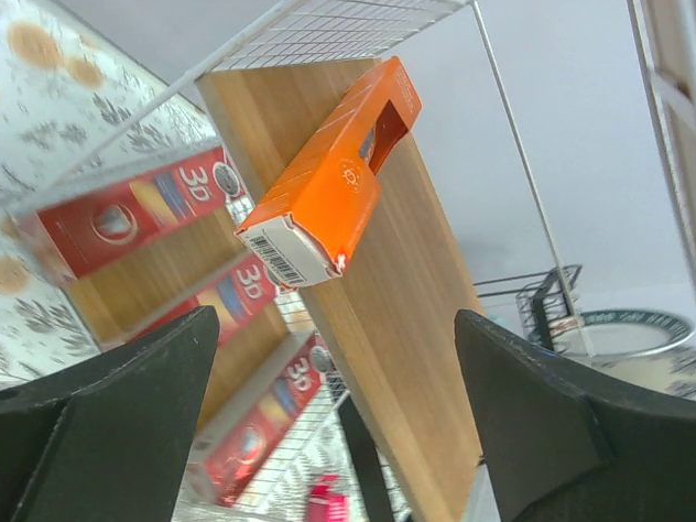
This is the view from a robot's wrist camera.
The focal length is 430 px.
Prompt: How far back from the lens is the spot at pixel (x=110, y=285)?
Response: 360 millimeters

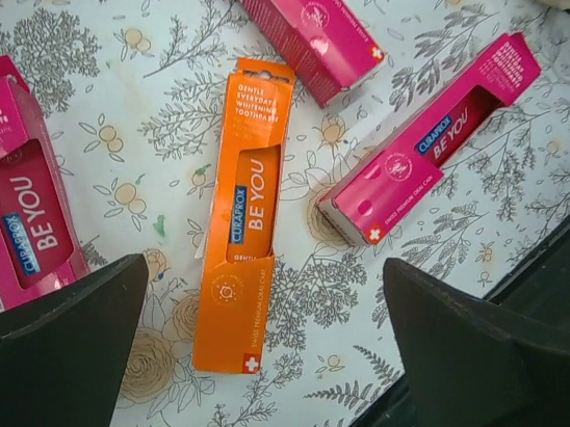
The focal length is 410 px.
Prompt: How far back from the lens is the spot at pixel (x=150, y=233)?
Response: 234 millimeters

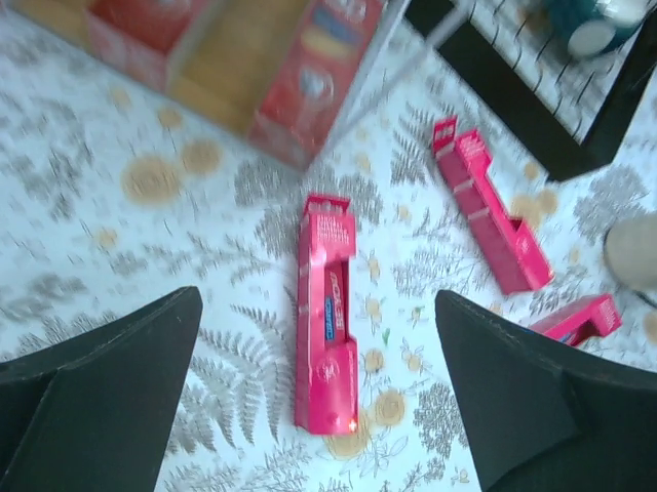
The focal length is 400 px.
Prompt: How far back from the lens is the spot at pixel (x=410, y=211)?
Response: 371 millimeters

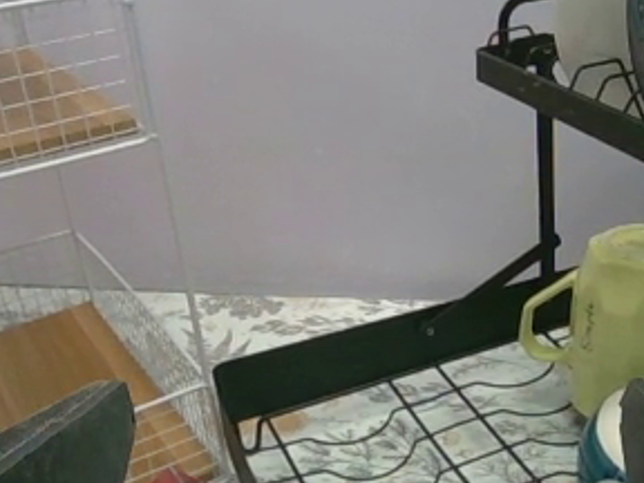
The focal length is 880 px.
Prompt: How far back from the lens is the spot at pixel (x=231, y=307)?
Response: 796 millimeters

